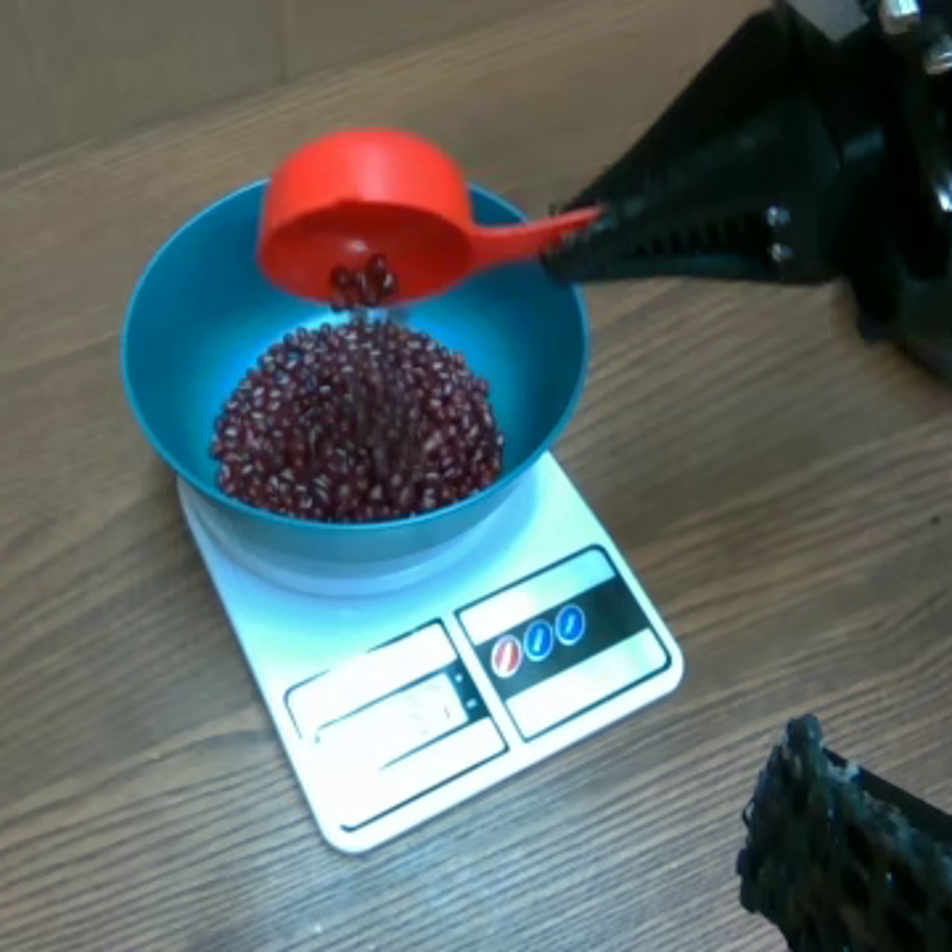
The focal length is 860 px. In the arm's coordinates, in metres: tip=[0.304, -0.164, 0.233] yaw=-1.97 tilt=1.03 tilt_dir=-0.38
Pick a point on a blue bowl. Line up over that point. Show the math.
Blue bowl: pixel (207, 308)
Spot straight below the gripper: (370, 947)
Gap right in the image ≈ -0.067 m
Gap up in the image ≈ 0.225 m
Image right, in the arm's axes = (cos(yaw), sin(yaw)) = (cos(-1.97), sin(-1.97)) = (-0.389, -0.921)
Image up, in the arm's axes = (-sin(yaw), cos(yaw)) = (0.921, -0.389)
Move = gap right × image right + gap up × image up = -0.067 × (-0.389, -0.921) + 0.225 × (0.921, -0.389) = (0.233, -0.026) m
Goal = tip + move = (0.304, -0.164) + (0.233, -0.026) = (0.537, -0.190) m
Length of the move = √(0.233² + (-0.026)²) = 0.234 m
Lined up already (within 0.02 m)? 0.234 ≥ 0.02, so no
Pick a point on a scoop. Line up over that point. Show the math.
Scoop: pixel (366, 199)
Spot straight below the gripper: (370, 947)
Gap right in the image ≈ 0.000 m
Gap up in the image ≈ 0.160 m
Image right, in the arm's axes = (cos(yaw), sin(yaw)) = (cos(-1.97), sin(-1.97)) = (-0.389, -0.921)
Image up, in the arm's axes = (-sin(yaw), cos(yaw)) = (0.921, -0.389)
Move = gap right × image right + gap up × image up = 0.000 × (-0.389, -0.921) + 0.160 × (0.921, -0.389) = (0.147, -0.062) m
Goal = tip + move = (0.304, -0.164) + (0.147, -0.062) = (0.451, -0.226) m
Length of the move = √(0.147² + (-0.062)²) = 0.160 m
Lined up already (within 0.02 m)? 0.160 ≥ 0.02, so no
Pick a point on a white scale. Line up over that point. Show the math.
White scale: pixel (442, 662)
Spot straight below the gripper: (370, 947)
Gap right in the image ≈ 0.027 m
Gap up in the image ≈ 0.095 m
Image right, in the arm's axes = (cos(yaw), sin(yaw)) = (cos(-1.97), sin(-1.97)) = (-0.389, -0.921)
Image up, in the arm's axes = (-sin(yaw), cos(yaw)) = (0.921, -0.389)
Move = gap right × image right + gap up × image up = 0.027 × (-0.389, -0.921) + 0.095 × (0.921, -0.389) = (0.077, -0.062) m
Goal = tip + move = (0.304, -0.164) + (0.077, -0.062) = (0.381, -0.226) m
Length of the move = √(0.077² + (-0.062)²) = 0.099 m
Lined up already (within 0.02 m)? 0.099 ≥ 0.02, so no
